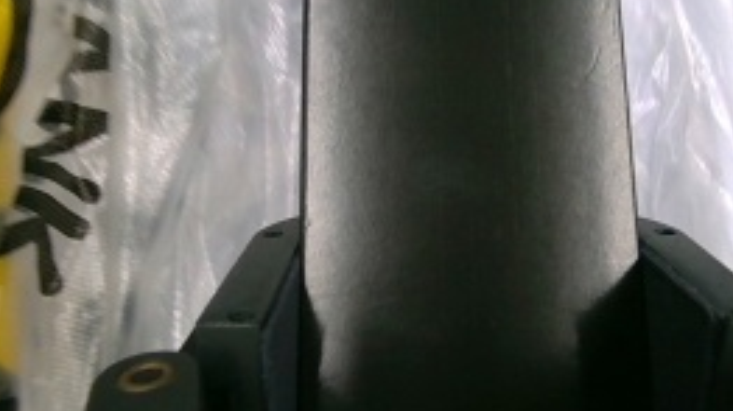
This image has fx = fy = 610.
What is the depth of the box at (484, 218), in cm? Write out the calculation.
Actual size ≈ 4.2 cm
Opposite edges: (306, 218), (636, 218)
Apparent size = 636 - 306 = 330 px
Depth = focal length * actual size / apparent size = 610 * 4.2 / 330 = 7.8 cm
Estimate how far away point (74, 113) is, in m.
0.148
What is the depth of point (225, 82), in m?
0.156
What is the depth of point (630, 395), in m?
0.074
